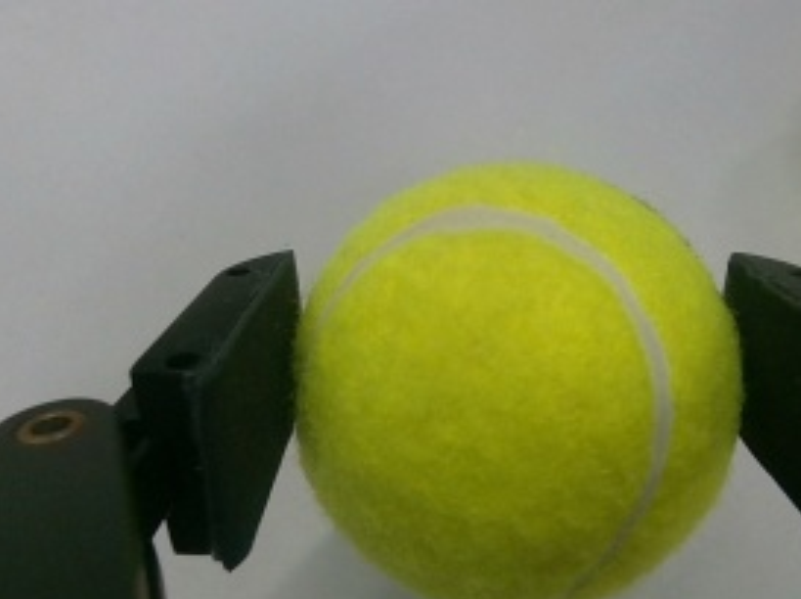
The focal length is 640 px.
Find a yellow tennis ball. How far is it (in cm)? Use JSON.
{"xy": [514, 389], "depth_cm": 8.0}
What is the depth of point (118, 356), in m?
0.177
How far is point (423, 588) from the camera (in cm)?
9.5
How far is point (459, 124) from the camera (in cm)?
20.7
